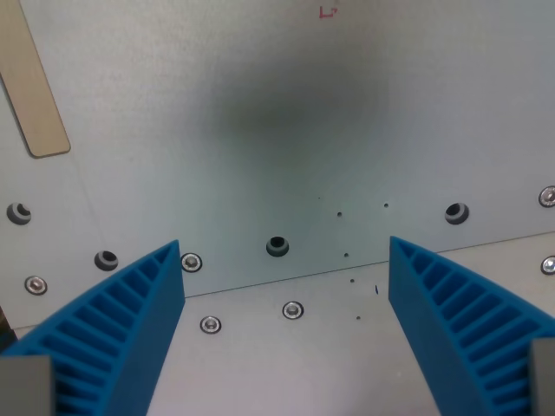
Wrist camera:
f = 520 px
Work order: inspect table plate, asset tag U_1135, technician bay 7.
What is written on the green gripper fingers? The fingers are blue, with no visible writing.
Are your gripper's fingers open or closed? Open
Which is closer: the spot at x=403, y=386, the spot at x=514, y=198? spot at x=514, y=198
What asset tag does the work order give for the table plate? The asset tag for the table plate is U_1135.
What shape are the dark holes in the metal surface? Round
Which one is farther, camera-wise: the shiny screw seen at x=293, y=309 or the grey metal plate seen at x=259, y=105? shiny screw
